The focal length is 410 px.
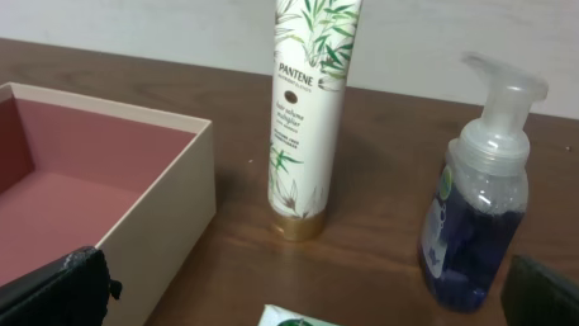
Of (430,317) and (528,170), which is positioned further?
(528,170)

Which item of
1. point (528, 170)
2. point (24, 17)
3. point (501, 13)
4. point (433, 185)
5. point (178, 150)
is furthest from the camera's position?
point (24, 17)

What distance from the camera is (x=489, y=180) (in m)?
0.247

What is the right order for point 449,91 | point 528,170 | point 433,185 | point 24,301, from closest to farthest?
point 24,301, point 433,185, point 528,170, point 449,91

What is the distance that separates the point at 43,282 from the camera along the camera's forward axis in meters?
0.081

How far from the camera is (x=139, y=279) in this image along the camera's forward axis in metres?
0.253

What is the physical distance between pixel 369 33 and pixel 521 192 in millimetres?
370

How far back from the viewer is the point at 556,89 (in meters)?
0.548

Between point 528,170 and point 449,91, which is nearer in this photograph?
point 528,170

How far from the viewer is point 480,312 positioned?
0.296 meters

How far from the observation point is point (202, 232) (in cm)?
34.5

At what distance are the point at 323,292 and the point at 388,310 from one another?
0.047 metres

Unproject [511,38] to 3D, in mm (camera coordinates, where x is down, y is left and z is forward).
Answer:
(-164, -293, 523)

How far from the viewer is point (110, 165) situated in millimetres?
364

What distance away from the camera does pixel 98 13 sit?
62.9 centimetres

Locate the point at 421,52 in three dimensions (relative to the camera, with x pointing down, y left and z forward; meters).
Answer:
(-0.154, -0.184, 0.558)

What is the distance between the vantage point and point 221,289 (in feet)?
0.987

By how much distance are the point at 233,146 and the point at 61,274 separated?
0.376 m

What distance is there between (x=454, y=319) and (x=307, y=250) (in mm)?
117

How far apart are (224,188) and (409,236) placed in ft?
0.571

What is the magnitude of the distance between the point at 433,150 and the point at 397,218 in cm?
13.9

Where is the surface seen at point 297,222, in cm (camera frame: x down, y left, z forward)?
(4.7, -0.6, 33.2)

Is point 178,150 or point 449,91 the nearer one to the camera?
point 178,150
